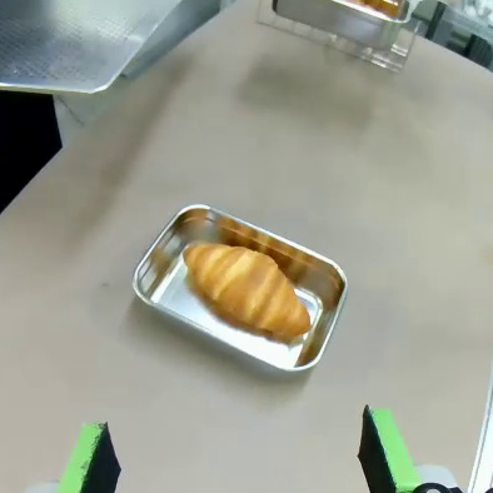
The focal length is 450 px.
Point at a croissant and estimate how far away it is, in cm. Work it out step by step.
Location: (240, 280)
Endpoints: (187, 265), (306, 310)
Apparent size = √((306 − 187)² + (310 − 265)²) = 127 px
Real size ≈ 13.1 cm
Depth = focal length × real size ÷ apparent size = 450 × 13.1 ÷ 127 = 46.4 cm
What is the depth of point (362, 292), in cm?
50.3
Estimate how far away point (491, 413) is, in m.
0.580
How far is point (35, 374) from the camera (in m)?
0.406
